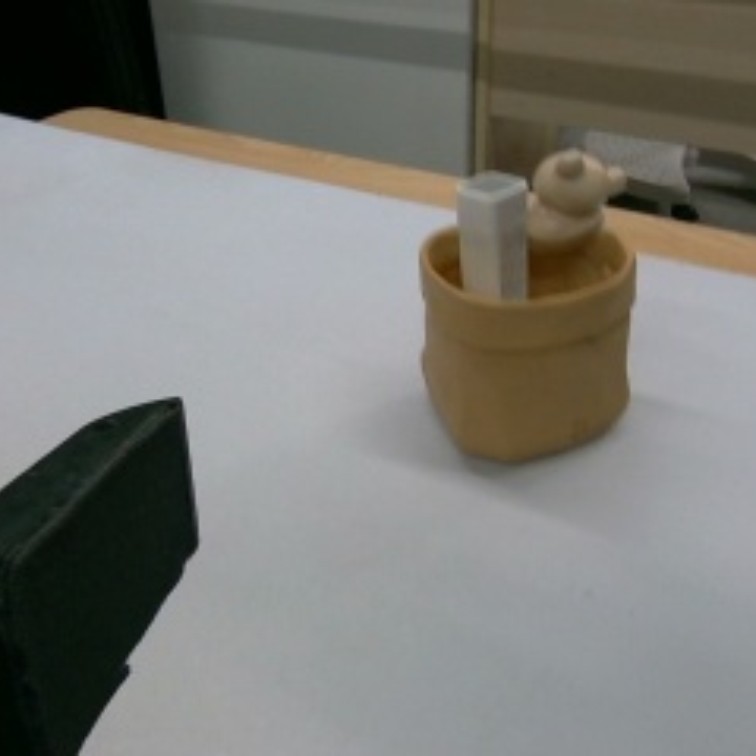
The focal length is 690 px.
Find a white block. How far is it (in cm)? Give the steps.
Pixel: (496, 237)
Edges: (461, 236), (527, 236)
Size in the image = 527 - 461 = 66 px
Physical size ≈ 2.3 cm
Distance = focal length · physical size / size in the image = 690 · 2.3 / 66 = 24.0 cm
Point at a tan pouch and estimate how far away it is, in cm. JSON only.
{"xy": [527, 370], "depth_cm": 23.3}
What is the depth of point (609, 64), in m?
1.301
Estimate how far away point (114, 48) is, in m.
1.383
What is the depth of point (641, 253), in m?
0.432
